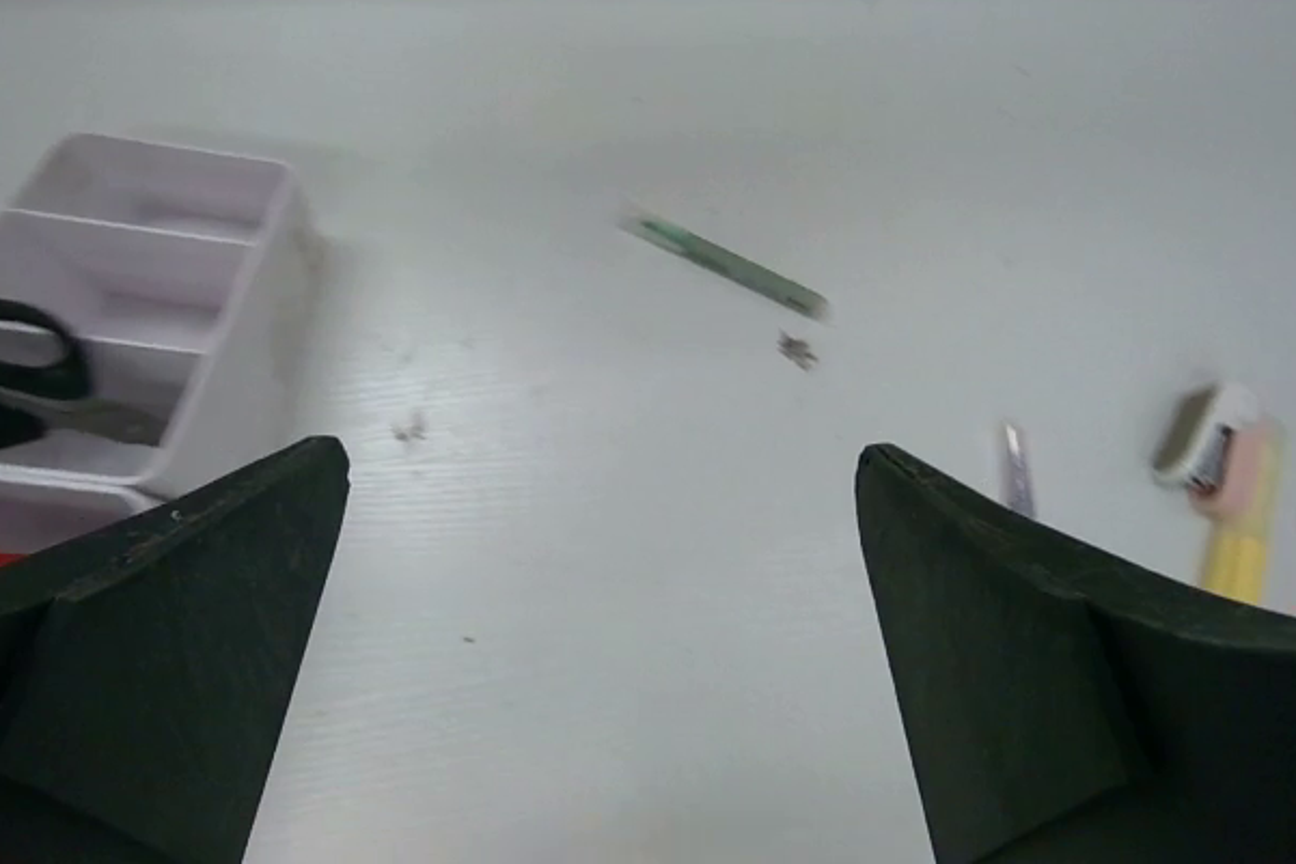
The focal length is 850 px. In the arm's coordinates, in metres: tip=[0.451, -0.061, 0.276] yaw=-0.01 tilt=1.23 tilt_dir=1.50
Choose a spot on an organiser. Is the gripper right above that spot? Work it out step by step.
Organiser: pixel (242, 343)
Where the gripper would land: (525, 580)
Gap right in the picture ≈ -0.112 m
Gap up in the picture ≈ 0.075 m
Picture right, in the arm's axes = (cos(yaw), sin(yaw)) = (cos(-0.01), sin(-0.01)) = (1.000, -0.010)
Picture up, in the arm's axes = (-sin(yaw), cos(yaw)) = (0.010, 1.000)
Move = gap right × picture right + gap up × picture up = -0.112 × (1.000, -0.010) + 0.075 × (0.010, 1.000) = (-0.111, 0.076) m
Target = tip + move = (0.451, -0.061) + (-0.111, 0.076) = (0.340, 0.015) m
Distance to move = √((-0.111)² + 0.076²) = 0.135 m
Lined up (within 0.02 m)? 0.135 ≥ 0.02, so no
